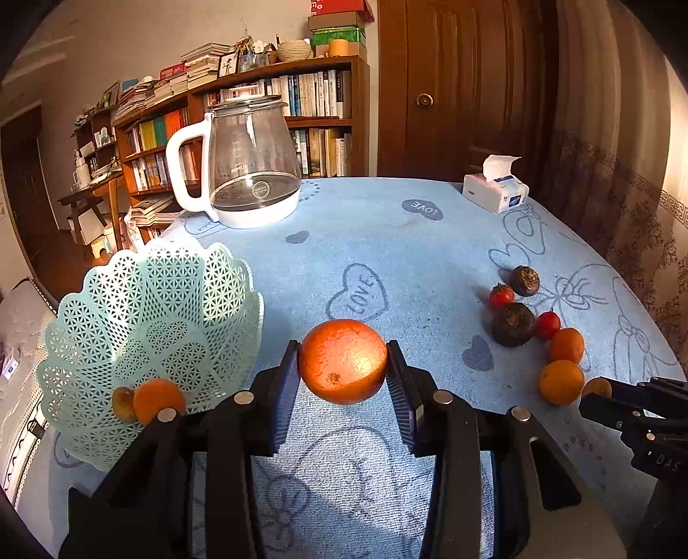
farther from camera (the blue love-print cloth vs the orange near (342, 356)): blue love-print cloth
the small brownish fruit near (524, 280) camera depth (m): 0.24
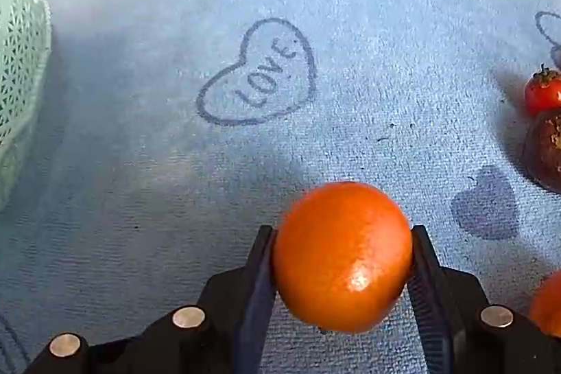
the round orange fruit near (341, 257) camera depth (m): 0.10
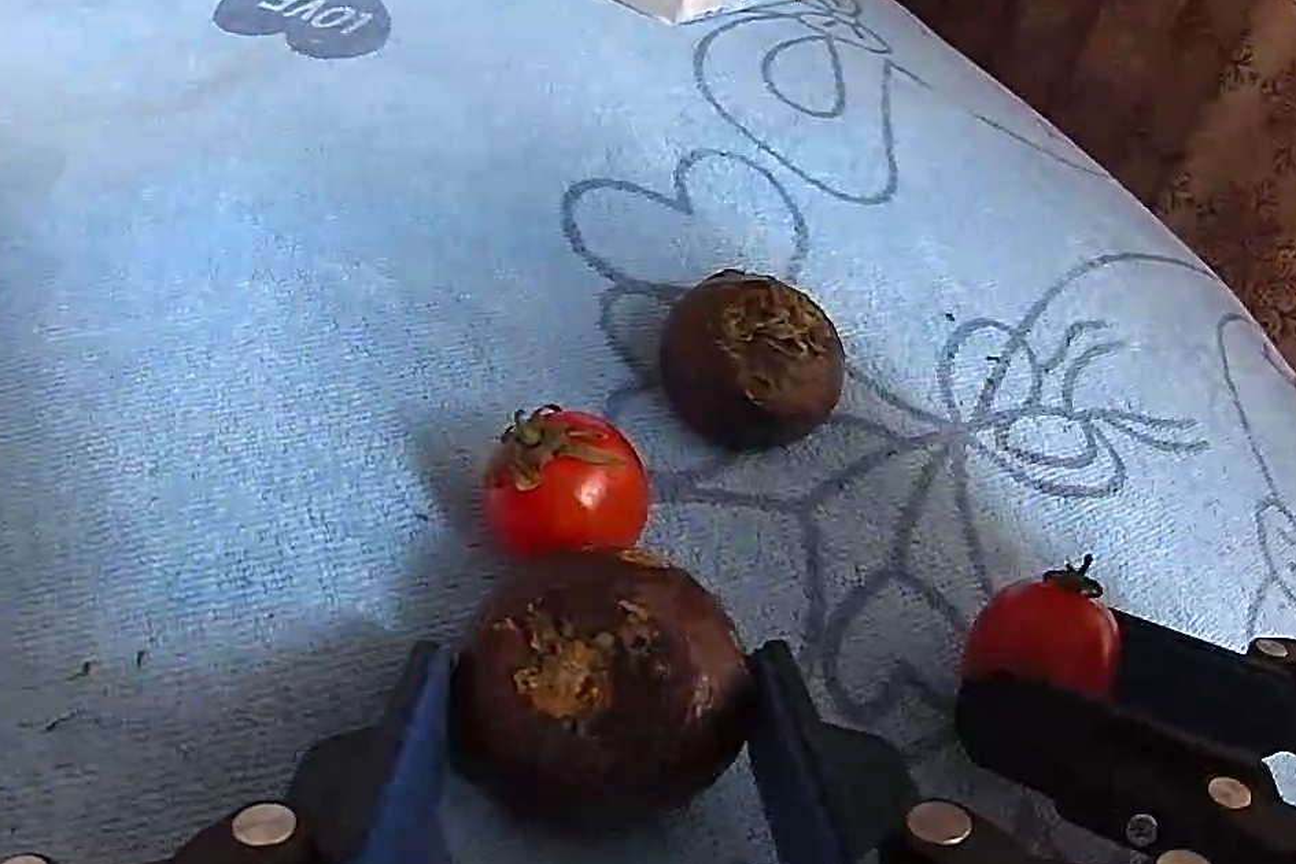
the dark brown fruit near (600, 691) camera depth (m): 0.11
